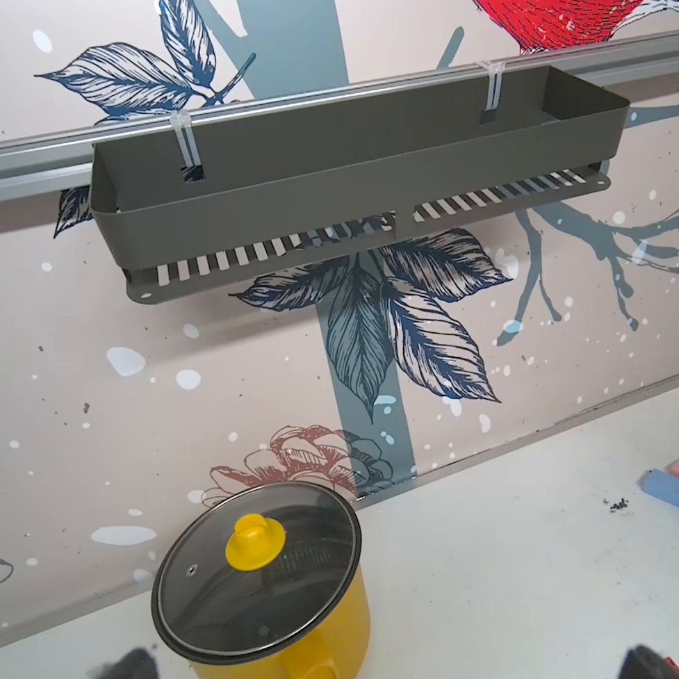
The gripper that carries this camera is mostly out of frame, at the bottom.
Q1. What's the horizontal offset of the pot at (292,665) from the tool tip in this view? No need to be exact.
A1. 63 mm left

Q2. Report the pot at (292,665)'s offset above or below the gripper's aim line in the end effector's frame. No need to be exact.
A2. 205 mm down

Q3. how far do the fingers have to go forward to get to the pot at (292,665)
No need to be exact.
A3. 146 mm

